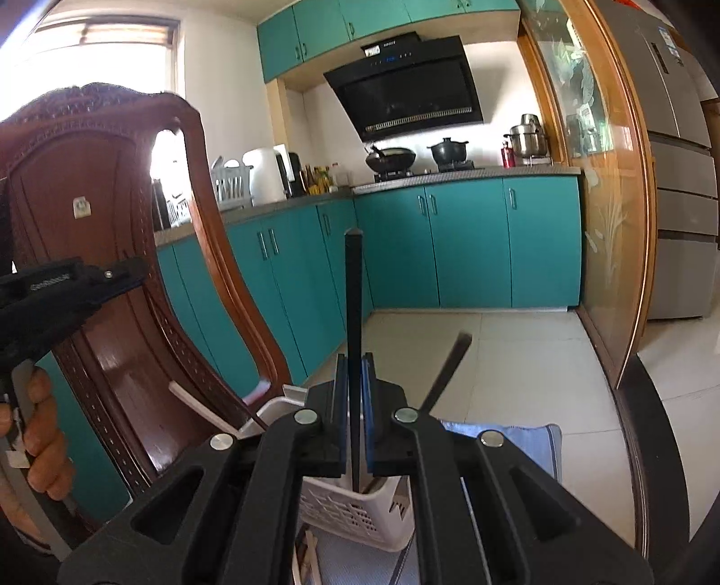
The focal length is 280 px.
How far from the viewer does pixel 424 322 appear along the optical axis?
157.4cm

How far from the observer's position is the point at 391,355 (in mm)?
1343

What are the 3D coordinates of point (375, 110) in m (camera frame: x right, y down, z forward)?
(0.137, -1.289, 1.621)

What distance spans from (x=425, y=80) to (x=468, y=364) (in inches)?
66.88

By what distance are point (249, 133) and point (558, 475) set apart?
2.045 m

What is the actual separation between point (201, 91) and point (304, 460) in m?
1.887

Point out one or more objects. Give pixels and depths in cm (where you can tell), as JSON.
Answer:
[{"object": "blue cloth", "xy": [527, 443], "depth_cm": 27.0}, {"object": "white utensil", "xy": [205, 409]}, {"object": "black chopstick", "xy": [353, 342], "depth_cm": 11.3}, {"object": "wooden chair", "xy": [96, 195]}]

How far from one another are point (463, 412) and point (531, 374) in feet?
1.186

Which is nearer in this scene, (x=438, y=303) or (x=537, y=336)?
(x=537, y=336)

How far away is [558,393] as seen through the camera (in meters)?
0.809

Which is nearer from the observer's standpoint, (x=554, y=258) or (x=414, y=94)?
(x=554, y=258)

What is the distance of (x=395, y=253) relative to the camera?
1.603 metres

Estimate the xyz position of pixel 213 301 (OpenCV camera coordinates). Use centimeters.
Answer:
(-42.9, 2.0, 76.1)

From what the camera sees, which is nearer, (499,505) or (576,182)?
(499,505)

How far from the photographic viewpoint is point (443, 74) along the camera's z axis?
1.267 meters

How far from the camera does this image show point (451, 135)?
1.622 m

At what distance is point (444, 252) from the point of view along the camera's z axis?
58.18 inches

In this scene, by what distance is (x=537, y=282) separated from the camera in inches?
51.46
